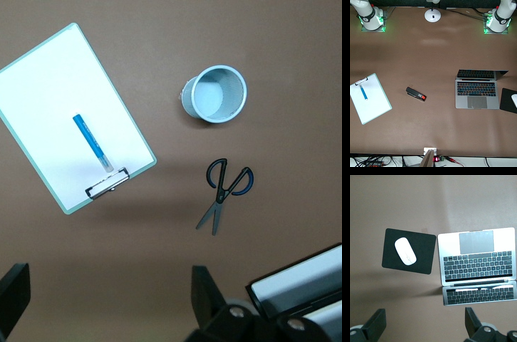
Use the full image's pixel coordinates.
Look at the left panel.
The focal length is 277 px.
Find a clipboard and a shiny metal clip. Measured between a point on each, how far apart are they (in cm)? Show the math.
Clipboard: pixel (30, 85), depth ≈ 53.0 cm
Shiny metal clip: pixel (107, 186), depth ≈ 56.3 cm
Offset across the image ≈ 24.4 cm
Depth offset = 56.3 − 53.0 = 3.3 cm
Distance = √(offset across the image² + depth offset²) = √(24.4² + 3.3²) = 24.6 cm
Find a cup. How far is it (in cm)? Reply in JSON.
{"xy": [216, 94], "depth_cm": 52.8}
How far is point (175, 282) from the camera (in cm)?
61.0
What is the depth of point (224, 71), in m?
0.45
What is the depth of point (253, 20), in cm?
50.9
